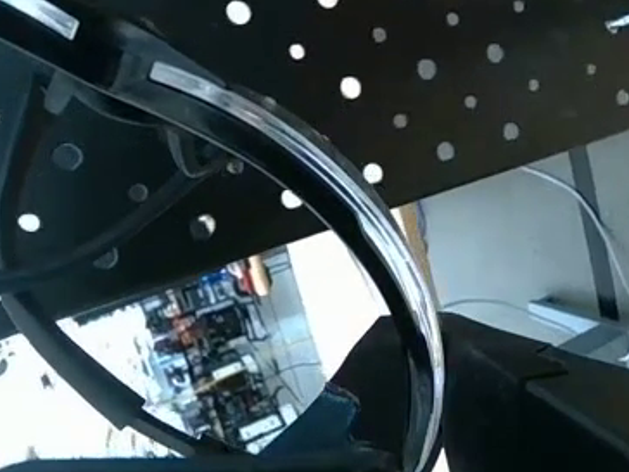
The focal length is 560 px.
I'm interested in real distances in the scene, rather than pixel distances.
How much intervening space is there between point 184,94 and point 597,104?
0.525 feet

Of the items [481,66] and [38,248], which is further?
[481,66]

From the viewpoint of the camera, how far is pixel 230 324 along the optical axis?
358.5cm

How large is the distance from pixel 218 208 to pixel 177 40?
4.2 cm

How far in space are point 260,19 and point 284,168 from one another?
0.083m

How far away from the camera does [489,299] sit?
214.4cm

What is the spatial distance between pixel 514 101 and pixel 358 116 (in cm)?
5.4

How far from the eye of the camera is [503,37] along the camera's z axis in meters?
0.169

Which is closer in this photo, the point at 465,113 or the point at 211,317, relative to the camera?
the point at 465,113

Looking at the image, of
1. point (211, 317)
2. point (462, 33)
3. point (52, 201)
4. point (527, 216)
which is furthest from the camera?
point (211, 317)

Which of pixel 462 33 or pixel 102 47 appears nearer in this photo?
pixel 102 47

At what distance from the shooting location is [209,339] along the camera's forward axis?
11.602ft

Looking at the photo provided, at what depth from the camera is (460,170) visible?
0.560ft

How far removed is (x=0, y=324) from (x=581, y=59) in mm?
186

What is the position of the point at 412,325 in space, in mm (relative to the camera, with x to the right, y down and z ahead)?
(15, 14, 83)

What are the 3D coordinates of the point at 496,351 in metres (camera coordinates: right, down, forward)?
(0.027, 0.017, 0.080)

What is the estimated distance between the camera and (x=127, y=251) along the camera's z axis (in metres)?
0.146

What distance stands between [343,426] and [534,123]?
145 millimetres

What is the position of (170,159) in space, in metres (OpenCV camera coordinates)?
(-0.036, -0.019, 0.146)

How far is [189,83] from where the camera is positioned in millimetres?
77

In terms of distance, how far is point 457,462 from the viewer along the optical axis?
0.281 ft

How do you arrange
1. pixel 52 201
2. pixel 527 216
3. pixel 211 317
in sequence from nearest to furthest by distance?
pixel 52 201 < pixel 527 216 < pixel 211 317

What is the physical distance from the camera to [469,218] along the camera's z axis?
2.132 metres
